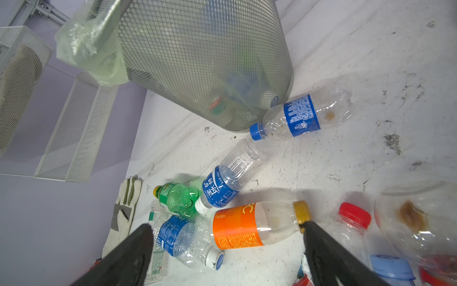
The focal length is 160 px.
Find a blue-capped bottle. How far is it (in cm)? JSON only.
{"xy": [321, 110], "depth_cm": 23.1}
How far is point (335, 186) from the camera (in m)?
0.241
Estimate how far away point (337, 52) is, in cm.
29.5
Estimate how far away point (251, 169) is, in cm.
29.9
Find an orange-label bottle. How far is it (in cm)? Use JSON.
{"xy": [235, 232], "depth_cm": 24.5}
